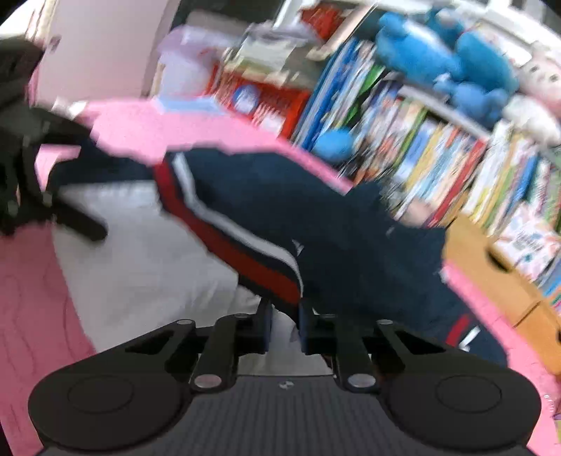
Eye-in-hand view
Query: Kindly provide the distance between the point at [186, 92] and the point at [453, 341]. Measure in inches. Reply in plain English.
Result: As the crow flies, the point at [186, 92] to the point at [453, 341] is 32 inches.
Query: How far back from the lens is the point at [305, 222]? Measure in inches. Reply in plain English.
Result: The z-distance from the camera to the point at [305, 222] is 11 inches.
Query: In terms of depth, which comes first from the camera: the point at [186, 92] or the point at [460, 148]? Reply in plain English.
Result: Of the point at [460, 148] and the point at [186, 92], the one nearer the lens is the point at [460, 148].
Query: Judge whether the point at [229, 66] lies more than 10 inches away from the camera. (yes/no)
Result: yes
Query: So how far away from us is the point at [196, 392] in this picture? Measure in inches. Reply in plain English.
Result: From the lens, the point at [196, 392] is about 2 inches away.
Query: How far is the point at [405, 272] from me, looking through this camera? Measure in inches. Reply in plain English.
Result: The point at [405, 272] sits 11 inches from the camera.
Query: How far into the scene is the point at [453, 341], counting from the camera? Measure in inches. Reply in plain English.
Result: The depth of the point at [453, 341] is 9 inches.
